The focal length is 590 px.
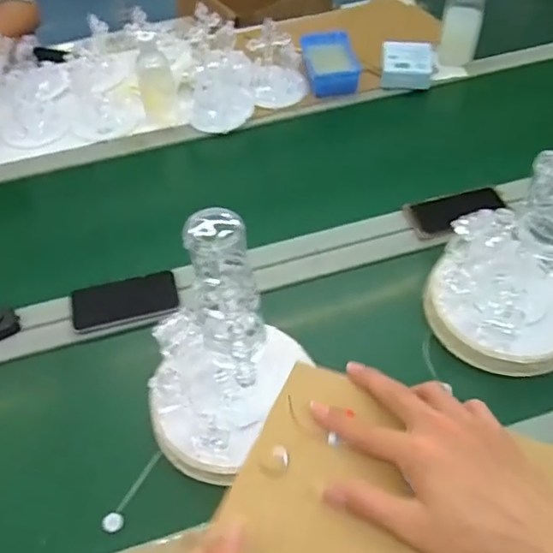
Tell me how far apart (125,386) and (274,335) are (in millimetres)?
316

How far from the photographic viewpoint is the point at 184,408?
0.692 m

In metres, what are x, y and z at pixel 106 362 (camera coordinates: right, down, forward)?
(-0.280, 0.142, 0.975)

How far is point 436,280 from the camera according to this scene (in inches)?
33.55

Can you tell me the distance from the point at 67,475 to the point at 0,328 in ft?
0.759

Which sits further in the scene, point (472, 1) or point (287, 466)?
point (472, 1)

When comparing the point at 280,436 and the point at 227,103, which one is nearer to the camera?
the point at 280,436

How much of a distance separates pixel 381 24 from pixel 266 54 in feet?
1.193

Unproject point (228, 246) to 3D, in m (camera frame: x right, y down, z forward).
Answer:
(-0.043, -0.027, 0.538)

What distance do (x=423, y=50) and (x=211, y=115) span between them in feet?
1.467

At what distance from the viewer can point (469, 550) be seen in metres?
0.325

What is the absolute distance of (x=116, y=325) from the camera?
84.7 centimetres

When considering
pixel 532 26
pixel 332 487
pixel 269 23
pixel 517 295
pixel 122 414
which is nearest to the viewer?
pixel 332 487

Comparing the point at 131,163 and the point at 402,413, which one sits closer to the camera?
the point at 402,413

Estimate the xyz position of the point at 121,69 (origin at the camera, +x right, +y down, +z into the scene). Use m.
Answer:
(-0.323, -0.429, 1.229)

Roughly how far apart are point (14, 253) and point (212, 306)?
0.743 m

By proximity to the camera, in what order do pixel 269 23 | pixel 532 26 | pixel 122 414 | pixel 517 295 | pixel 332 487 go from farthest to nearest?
pixel 532 26
pixel 269 23
pixel 122 414
pixel 517 295
pixel 332 487

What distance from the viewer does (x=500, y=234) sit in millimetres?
825

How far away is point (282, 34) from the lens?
1.138 m

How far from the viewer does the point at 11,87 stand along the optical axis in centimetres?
108.9

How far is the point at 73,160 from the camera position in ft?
3.511

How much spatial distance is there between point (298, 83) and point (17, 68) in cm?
54.1

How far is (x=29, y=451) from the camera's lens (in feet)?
2.784
